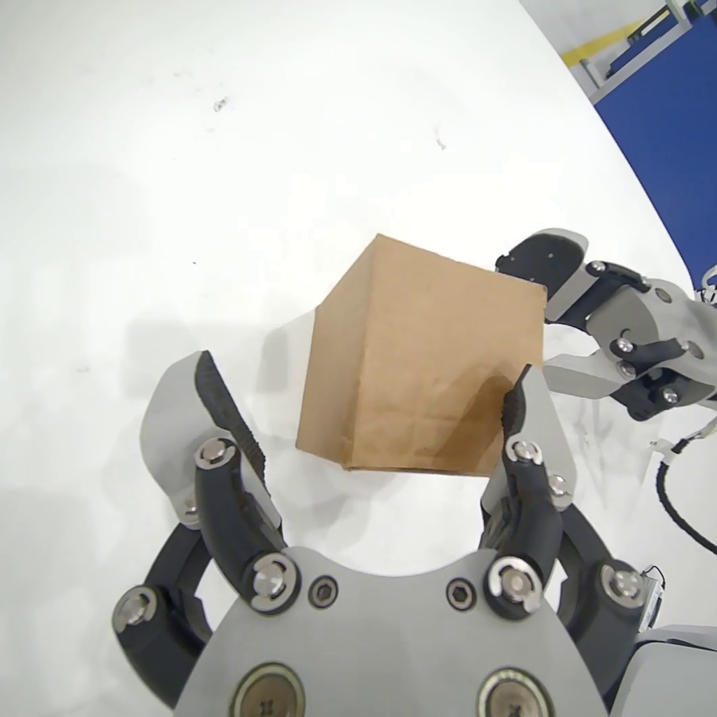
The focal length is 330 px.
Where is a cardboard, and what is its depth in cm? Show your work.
Location: (419, 344)
Endpoints: (386, 469), (453, 261)
Span in the image = sqrt((453 - 386)^2 + (469 - 261)^2) = 219 px
Actual span ≈ 8.1 cm
Distance from the camera = focal length * actual span / span in the image = 330 * 8.1 / 219 = 12.2 cm
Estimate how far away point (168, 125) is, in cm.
16.3
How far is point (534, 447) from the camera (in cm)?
8.6
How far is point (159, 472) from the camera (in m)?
0.08
